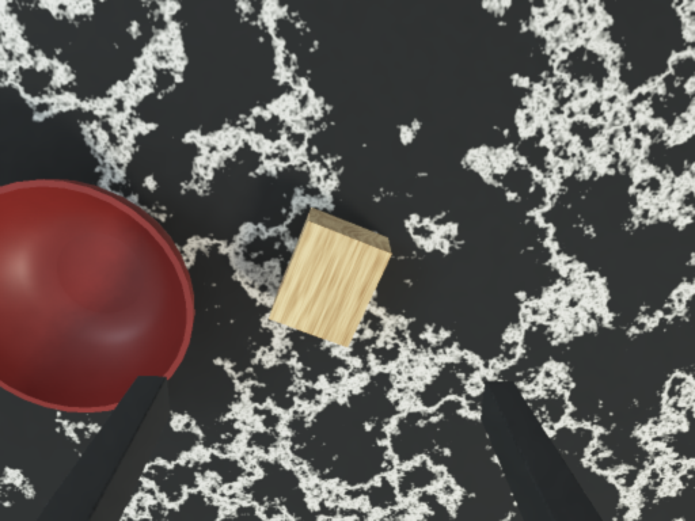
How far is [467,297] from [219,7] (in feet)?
0.654

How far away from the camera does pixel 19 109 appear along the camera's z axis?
283 mm

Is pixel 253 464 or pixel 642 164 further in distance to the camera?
pixel 253 464

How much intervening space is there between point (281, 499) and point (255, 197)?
0.670ft

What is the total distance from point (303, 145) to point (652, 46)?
0.585 ft

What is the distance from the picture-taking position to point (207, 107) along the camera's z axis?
0.928ft

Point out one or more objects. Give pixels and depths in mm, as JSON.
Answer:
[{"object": "bowl", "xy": [86, 296], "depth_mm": 314}, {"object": "block", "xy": [330, 278], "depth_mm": 286}]

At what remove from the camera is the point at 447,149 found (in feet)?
0.952

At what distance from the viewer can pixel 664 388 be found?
0.340 m

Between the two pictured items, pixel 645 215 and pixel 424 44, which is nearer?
pixel 424 44

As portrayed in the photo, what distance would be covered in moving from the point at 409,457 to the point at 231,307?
0.150m

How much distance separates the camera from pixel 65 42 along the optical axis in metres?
0.272

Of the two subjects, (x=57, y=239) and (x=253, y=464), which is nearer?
(x=57, y=239)

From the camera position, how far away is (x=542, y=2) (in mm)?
266

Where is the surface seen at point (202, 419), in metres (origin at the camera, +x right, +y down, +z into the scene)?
(-0.090, 0.099, 0.347)

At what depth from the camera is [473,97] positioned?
0.923 ft

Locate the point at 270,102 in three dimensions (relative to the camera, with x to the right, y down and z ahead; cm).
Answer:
(-3.9, -8.0, 28.2)

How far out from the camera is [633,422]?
1.143 ft
